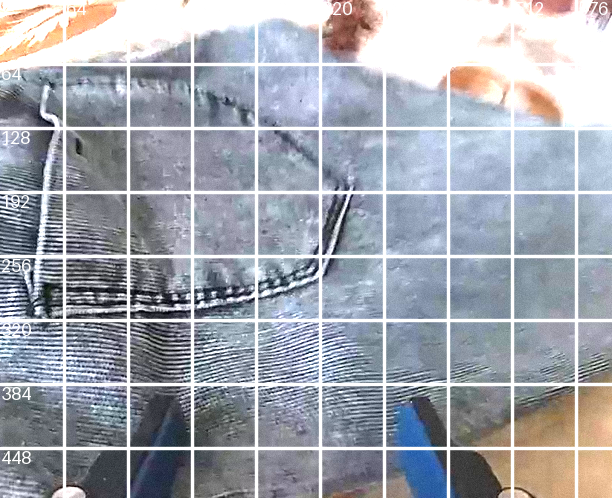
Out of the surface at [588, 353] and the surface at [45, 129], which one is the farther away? surface at [588, 353]
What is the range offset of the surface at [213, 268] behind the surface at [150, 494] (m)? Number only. 0.07
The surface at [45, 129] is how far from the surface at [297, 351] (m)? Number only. 0.11
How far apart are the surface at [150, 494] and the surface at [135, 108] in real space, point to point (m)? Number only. 0.14
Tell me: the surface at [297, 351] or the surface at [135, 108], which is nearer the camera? surface at [297, 351]
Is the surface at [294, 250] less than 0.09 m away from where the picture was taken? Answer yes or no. No
